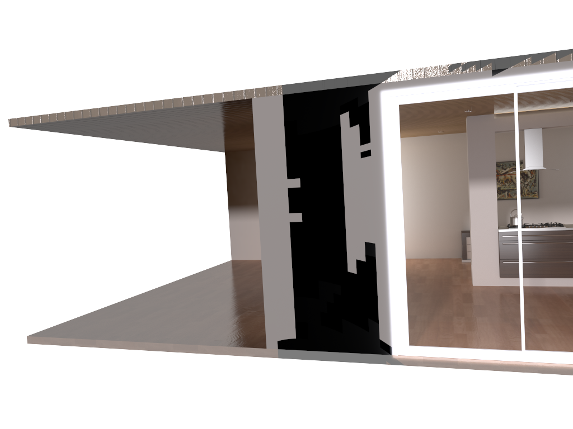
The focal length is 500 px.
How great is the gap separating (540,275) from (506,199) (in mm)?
3193

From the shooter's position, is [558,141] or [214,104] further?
[558,141]

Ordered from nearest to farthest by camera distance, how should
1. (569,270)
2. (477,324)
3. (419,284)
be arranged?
(477,324)
(569,270)
(419,284)

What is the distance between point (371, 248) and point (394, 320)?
0.75 meters

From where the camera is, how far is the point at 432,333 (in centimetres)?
559

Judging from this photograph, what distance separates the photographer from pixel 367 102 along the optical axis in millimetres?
4875

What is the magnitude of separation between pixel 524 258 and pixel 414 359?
370 centimetres

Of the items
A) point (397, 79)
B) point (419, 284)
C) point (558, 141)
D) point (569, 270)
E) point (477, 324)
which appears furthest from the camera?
point (558, 141)

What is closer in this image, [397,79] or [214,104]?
[397,79]

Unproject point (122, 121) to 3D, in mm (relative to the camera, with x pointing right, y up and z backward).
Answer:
(-2105, 1194, -6360)

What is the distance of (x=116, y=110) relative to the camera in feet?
19.0

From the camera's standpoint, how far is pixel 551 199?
10.2m

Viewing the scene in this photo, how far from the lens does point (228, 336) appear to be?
19.4 feet

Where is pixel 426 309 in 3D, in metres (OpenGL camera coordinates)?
(1.89, -1.28, -6.67)

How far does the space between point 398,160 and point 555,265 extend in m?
4.18

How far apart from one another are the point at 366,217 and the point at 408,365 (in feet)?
5.00

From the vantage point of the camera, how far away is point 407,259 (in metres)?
11.0

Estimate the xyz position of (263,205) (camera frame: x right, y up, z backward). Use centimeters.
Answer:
(-24, 9, -529)

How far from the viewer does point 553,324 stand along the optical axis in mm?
5676

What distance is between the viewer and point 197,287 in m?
9.06

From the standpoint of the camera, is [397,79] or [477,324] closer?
[397,79]

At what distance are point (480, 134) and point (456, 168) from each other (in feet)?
9.81

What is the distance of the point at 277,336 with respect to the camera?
534 centimetres
